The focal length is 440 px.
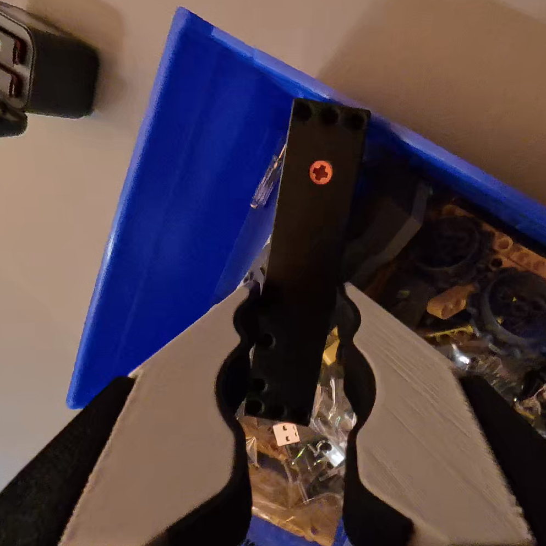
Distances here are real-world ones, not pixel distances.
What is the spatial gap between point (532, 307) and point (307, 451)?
127mm

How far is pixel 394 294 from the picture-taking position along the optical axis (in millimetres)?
187

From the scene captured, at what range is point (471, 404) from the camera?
8.3 centimetres

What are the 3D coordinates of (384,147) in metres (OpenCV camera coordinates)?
(0.041, -0.044, 0.166)

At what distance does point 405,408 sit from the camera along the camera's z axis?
82 mm

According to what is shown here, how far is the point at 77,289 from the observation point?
15.29 inches

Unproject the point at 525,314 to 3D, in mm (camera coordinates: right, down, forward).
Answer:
(102, 18, 172)

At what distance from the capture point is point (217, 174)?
0.794 ft

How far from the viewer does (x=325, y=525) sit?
0.711 feet

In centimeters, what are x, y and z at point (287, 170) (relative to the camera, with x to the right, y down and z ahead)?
(0.5, -3.0, 14.1)

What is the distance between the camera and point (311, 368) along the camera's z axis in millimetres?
145

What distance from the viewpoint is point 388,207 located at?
162 mm

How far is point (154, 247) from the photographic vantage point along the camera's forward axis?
237mm
